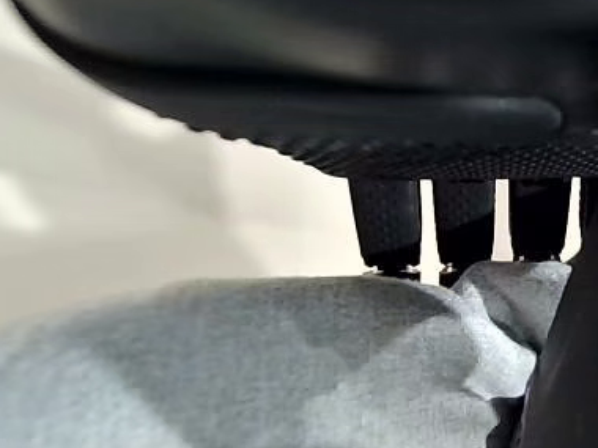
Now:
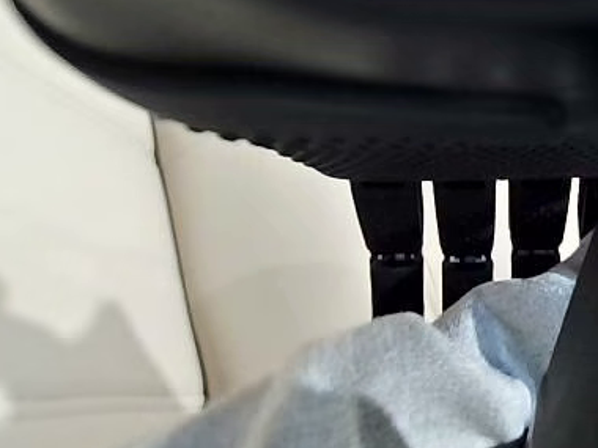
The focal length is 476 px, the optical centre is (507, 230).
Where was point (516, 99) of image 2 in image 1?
on the gripper
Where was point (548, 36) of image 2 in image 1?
on the gripper
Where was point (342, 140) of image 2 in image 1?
on the gripper
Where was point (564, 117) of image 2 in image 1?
on the gripper
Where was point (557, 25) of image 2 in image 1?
on the gripper
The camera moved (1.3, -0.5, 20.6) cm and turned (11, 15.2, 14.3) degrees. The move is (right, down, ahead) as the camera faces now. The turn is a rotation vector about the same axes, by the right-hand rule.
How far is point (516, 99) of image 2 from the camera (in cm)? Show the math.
In image 1: it moves with the camera, so can't triangulate
Estimated depth ≈ 6.5 cm
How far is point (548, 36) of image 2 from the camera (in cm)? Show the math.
In image 1: it moves with the camera, so can't triangulate
Estimated depth ≈ 5.5 cm
